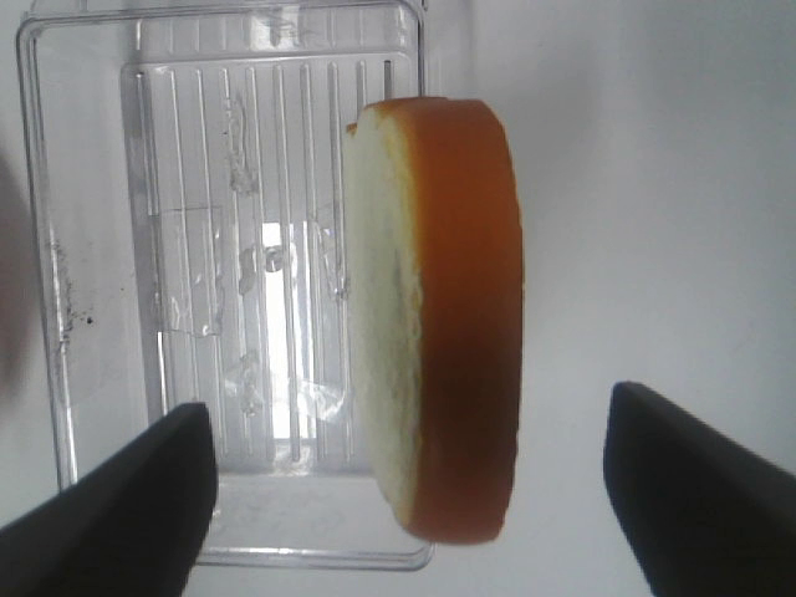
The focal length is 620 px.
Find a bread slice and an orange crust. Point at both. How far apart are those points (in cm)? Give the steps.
Bread slice: pixel (432, 212), depth ≈ 11.2 cm
Orange crust: pixel (468, 229), depth ≈ 11.1 cm
Gap in the image plane ≈ 0.7 cm
Depth gap = 11.2 - 11.1 = 0.1 cm
Distance = √(gap in the image plane² + depth gap²) = √(0.7² + 0.1²) = 0.7 cm
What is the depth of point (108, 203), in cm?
25.8
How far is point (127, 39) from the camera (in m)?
0.24
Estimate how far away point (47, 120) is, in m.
0.26
